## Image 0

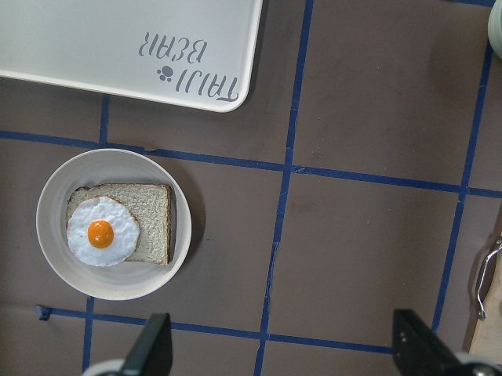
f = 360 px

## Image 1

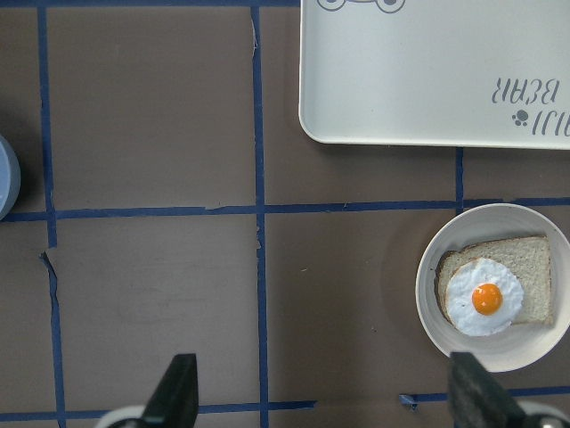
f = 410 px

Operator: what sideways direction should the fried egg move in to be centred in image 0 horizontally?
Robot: right
